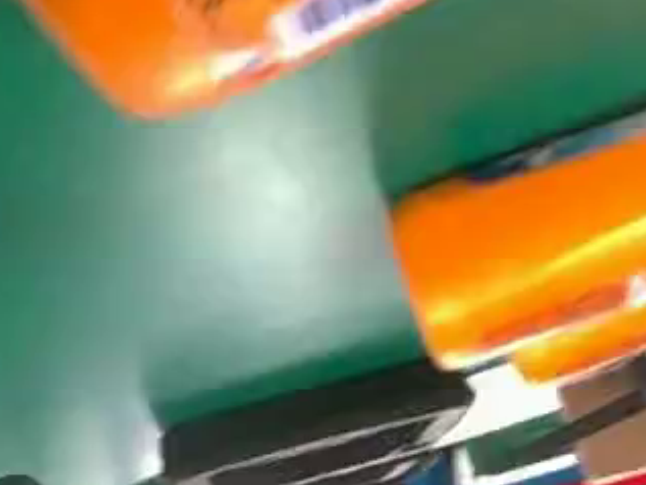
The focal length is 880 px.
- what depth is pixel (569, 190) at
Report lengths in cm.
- 35.2 cm
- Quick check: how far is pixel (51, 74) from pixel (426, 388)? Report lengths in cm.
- 49.9 cm
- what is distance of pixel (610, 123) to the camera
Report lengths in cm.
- 39.7 cm
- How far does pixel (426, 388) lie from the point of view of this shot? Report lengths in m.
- 0.686 m
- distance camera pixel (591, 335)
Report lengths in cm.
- 46.3 cm
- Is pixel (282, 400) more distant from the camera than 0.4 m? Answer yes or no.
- yes
